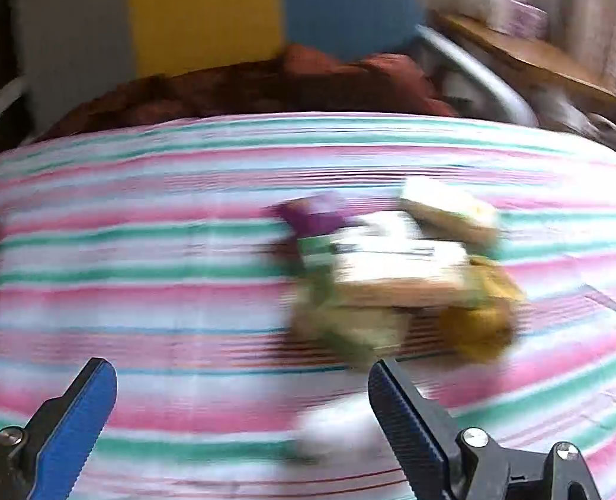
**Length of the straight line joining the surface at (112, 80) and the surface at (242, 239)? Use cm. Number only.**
81.3

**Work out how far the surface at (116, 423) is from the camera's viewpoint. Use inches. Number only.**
7.1

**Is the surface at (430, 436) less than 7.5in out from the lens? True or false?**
True.

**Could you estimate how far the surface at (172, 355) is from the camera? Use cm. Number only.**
21.7

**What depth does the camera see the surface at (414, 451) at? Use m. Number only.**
0.081

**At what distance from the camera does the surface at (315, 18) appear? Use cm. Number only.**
77.8

